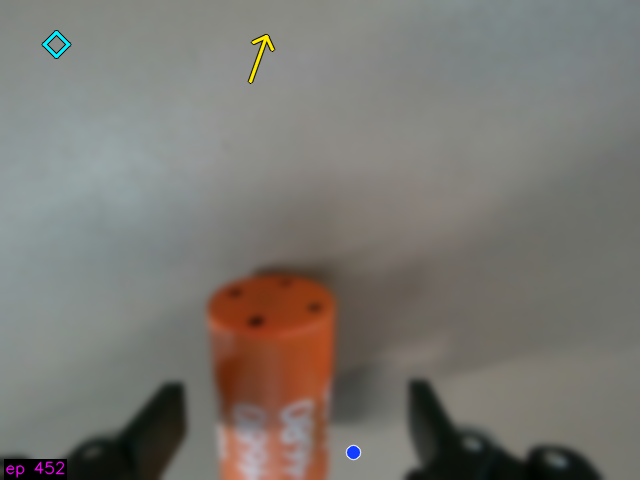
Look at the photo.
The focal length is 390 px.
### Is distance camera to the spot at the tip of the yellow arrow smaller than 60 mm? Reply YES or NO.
NO

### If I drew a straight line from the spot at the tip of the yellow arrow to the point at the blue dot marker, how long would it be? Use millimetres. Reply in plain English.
Just about 185 mm.

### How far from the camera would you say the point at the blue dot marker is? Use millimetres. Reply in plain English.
188 mm or so.

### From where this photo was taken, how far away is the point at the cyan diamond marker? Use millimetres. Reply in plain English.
Maybe 136 mm.

